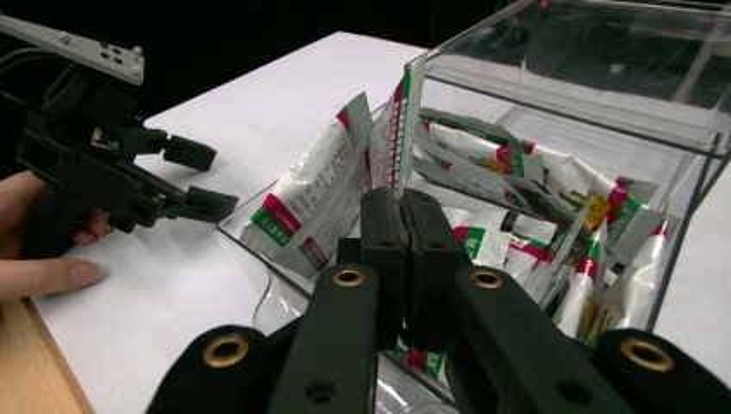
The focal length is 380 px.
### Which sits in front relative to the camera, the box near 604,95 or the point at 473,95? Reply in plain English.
Of the box near 604,95 and the point at 473,95, the one in front from the camera's view is the point at 473,95.

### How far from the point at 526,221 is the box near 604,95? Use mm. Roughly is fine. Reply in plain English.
In the real scene, the box near 604,95 and the point at 526,221 are separated by 253 mm, point to point.

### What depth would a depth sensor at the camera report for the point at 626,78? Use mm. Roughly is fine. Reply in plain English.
The photo places the point at 626,78 at a depth of 307 mm.

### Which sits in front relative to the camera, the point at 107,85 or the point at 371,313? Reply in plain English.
Of the point at 107,85 and the point at 371,313, the camera is closer to the point at 371,313.

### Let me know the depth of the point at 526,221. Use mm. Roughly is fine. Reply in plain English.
From the viewpoint of this photo, the point at 526,221 is 148 mm away.

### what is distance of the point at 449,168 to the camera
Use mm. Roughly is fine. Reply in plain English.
By my estimate, the point at 449,168 is 213 mm from the camera.

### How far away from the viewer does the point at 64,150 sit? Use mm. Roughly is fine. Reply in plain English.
The point at 64,150 lies at roughly 219 mm from the camera.

